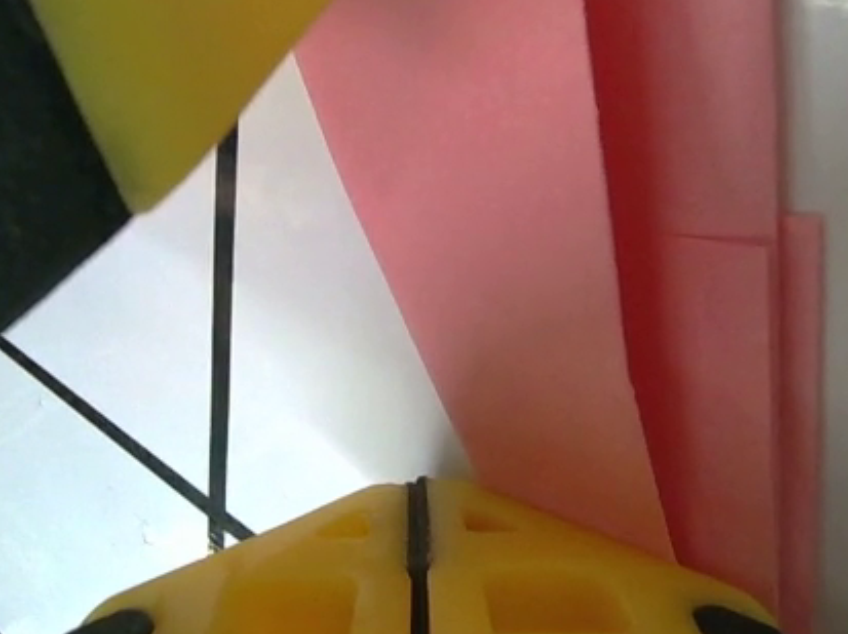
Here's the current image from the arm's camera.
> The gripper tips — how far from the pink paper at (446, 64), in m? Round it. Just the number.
0.05
